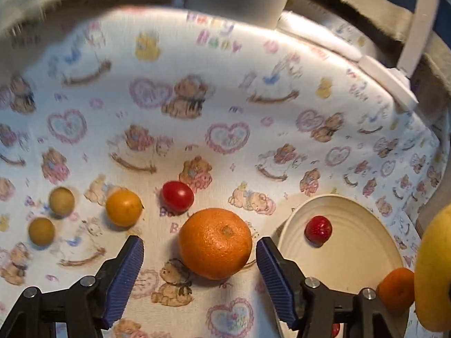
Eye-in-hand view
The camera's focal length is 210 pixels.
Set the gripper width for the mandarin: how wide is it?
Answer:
4.8 cm
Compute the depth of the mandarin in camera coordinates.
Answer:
12.6 cm
